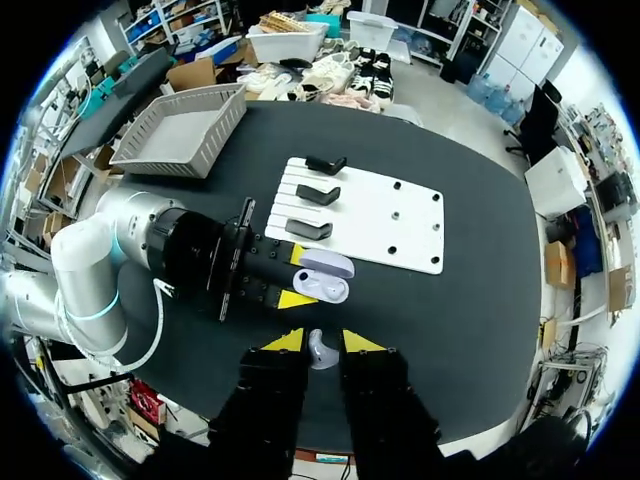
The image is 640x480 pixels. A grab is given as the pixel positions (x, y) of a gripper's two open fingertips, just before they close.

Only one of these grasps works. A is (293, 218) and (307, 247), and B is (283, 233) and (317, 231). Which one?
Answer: A

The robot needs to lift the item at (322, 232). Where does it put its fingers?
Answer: [[312, 222], [312, 245]]

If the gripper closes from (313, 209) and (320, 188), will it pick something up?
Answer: Yes

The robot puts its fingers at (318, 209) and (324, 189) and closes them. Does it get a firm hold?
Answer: Yes

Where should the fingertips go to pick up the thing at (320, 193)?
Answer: [[315, 210], [319, 187]]

